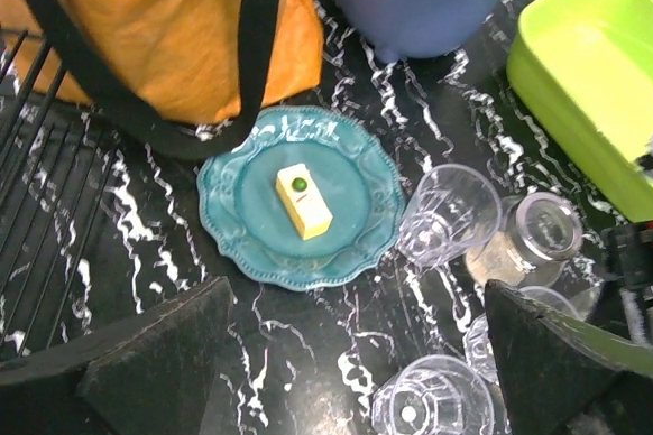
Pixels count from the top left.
After mirroring the image left-to-right, is the bag near (158,39) on the right or left side? Answer: Right
From the camera's own point of view, is the bag near (158,39) toward its right or left? Answer: Left
